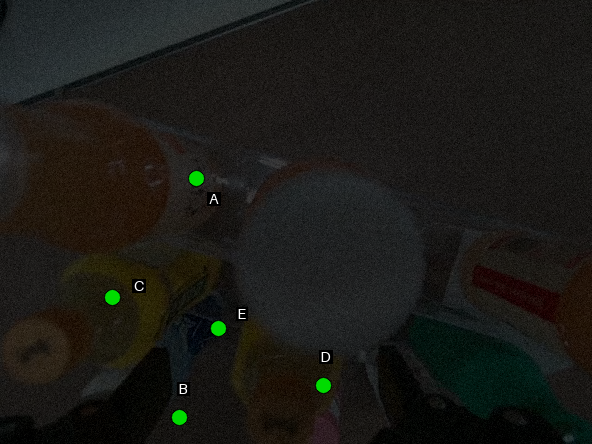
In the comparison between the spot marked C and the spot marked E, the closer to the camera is the spot marked C.
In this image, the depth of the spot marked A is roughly 200mm.
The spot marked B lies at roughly 471mm from the camera.
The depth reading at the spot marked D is 194mm.
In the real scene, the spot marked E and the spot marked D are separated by 285mm, point to point.
